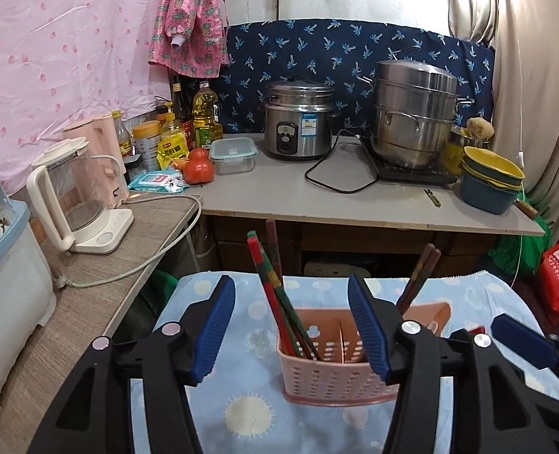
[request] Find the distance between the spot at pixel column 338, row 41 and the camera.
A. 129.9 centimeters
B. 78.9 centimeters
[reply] B. 78.9 centimeters
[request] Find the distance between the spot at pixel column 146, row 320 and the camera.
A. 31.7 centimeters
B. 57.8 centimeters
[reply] B. 57.8 centimeters
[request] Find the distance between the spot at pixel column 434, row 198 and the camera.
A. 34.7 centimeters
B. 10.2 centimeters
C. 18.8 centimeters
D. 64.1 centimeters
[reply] D. 64.1 centimeters
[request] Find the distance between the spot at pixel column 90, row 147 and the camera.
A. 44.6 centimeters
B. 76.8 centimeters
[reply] A. 44.6 centimeters
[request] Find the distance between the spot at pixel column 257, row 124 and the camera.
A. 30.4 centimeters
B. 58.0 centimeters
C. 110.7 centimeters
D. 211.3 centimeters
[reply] C. 110.7 centimeters
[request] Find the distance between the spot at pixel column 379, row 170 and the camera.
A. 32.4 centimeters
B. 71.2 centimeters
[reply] B. 71.2 centimeters
